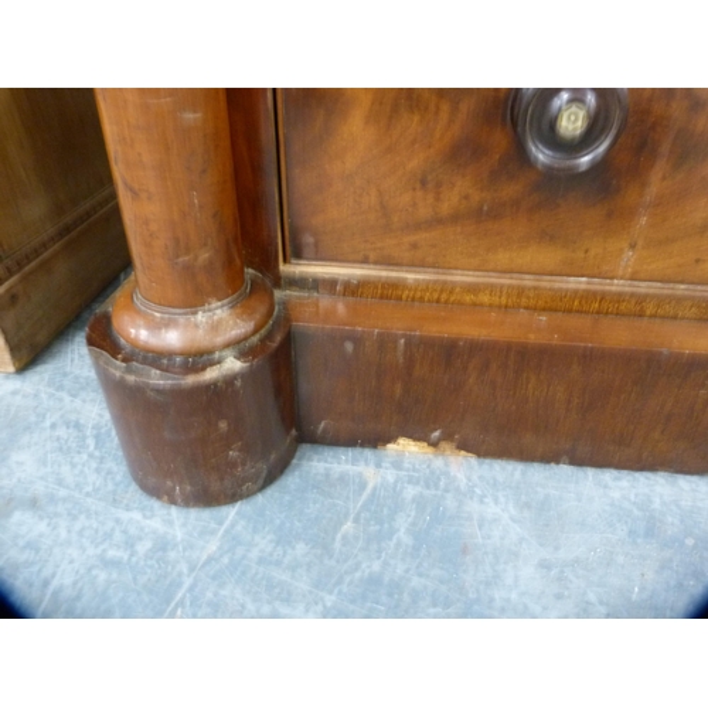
### Let me know the depth of the column base located at <200, 412>. I need it in cm. Round it.
48

### What's the camera's distance to the damaged veneer patch located at <425, 448>? I need it in cm. Round it.
56

### the depth at the wooden knob located at <568, 125>? I need it in cm. Round it.
43

### From where this photo was taken, how far away is the spot at <186, 113>? I need it in cm. Round it.
42

### Camera-to-spot at <183, 588> range? I need it in cm. Round it.
48

### Are the camera and the spot at <242, 404> separated by more than 88cm? (yes/no)
no

### Distance, the damaged veneer patch located at <425, 448> to the wooden knob located at <568, 125>? I need it in cm. Round it.
22

